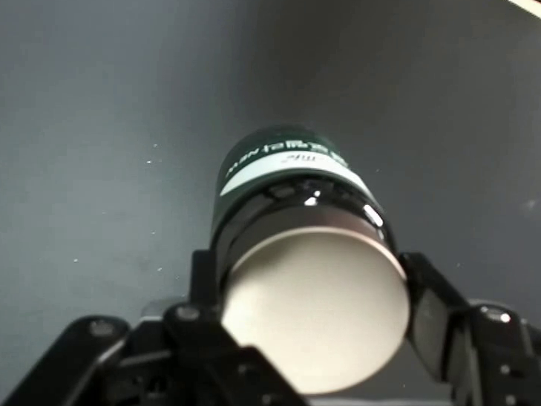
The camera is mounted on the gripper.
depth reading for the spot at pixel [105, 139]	39.0 cm
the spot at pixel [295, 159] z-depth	19.3 cm
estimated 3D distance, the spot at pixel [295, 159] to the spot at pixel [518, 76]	30.7 cm
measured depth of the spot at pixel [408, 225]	44.7 cm
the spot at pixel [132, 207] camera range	40.5 cm
